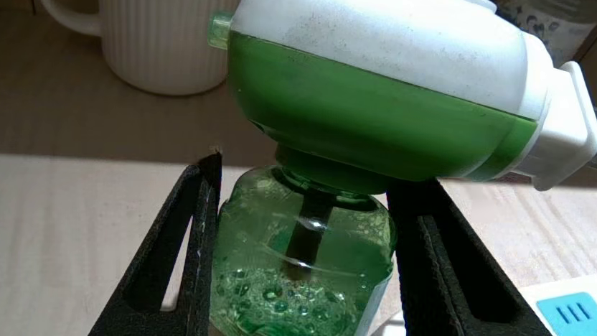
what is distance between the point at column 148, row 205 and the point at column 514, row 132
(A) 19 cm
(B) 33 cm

(A)

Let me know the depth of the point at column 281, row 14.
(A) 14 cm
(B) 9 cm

(B)

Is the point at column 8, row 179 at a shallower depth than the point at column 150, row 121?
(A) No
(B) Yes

(B)

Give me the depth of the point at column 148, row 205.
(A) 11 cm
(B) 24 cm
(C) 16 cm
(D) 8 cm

(B)

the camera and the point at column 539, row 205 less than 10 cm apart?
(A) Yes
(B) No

(B)

